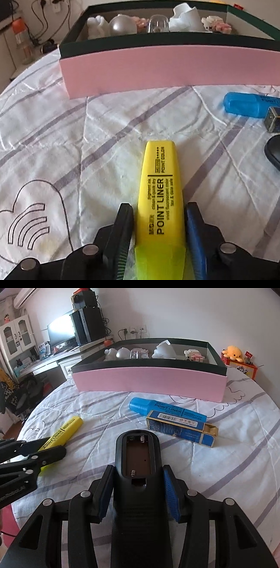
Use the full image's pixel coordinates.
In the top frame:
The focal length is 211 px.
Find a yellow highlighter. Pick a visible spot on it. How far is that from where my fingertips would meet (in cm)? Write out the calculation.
Where the fingertips would meet: at (155, 210), depth ≈ 13.1 cm
Yellow highlighter: at (159, 204), depth ≈ 11.0 cm
Forward = object depth - fingertip depth = 11.0 - 13.1 = -2.1 cm
Right of the fingertips ≈ 0.2 cm
Down from the fingertips ≈ -0.9 cm
Total distance = sqrt(forward^2 + right^2 + down^2) = sqrt((-2.1)^2 + 0.2^2 + (-0.9)^2) = 2.3 cm
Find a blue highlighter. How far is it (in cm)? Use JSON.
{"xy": [250, 103], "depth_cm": 17.2}
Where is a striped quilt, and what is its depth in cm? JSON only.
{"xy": [59, 143], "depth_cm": 15.4}
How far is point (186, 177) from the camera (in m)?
0.136
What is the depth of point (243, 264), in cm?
6.5
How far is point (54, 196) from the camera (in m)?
0.124
